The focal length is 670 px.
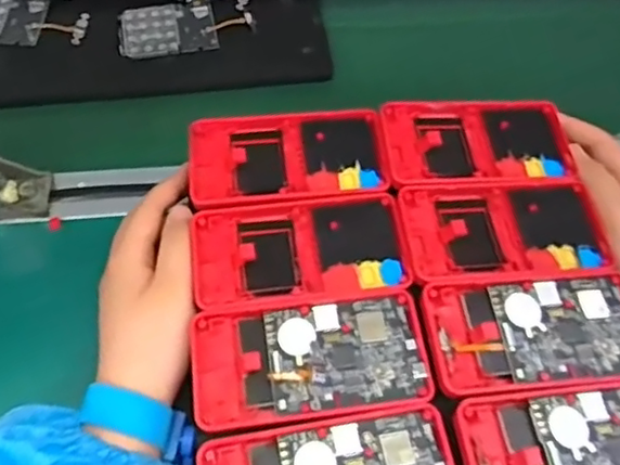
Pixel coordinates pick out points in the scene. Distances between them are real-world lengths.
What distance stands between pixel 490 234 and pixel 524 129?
8.0 centimetres

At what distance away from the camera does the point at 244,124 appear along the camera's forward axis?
1.407 feet

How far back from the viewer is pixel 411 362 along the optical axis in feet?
1.199

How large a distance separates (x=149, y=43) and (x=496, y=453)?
40.2 cm

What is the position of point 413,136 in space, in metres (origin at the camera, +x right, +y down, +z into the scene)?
(0.067, -0.064, 0.435)

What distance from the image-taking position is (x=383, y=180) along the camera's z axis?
41.4 cm

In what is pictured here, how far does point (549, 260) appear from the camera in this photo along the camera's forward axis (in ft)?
1.322

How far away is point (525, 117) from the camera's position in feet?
1.457

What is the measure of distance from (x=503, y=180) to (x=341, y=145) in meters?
0.102

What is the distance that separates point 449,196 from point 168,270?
17.6cm

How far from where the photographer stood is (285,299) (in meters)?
0.377

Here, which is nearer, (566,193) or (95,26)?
(566,193)

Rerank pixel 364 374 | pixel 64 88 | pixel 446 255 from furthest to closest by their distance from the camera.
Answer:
pixel 64 88, pixel 446 255, pixel 364 374

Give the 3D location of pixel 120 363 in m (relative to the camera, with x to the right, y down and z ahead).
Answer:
(-0.102, 0.070, 0.368)

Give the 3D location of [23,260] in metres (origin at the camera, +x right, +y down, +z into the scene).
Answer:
(-0.202, 0.019, 0.470)

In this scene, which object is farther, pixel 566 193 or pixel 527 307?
pixel 566 193

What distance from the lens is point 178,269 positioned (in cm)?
38.0

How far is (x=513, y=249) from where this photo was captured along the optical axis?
0.409 metres

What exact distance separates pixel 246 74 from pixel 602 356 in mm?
337

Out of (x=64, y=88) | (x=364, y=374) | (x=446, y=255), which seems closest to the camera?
(x=364, y=374)

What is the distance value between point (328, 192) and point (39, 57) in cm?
29.5

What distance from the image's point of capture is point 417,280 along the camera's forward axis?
0.382 meters

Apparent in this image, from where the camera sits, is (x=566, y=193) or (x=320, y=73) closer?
(x=566, y=193)
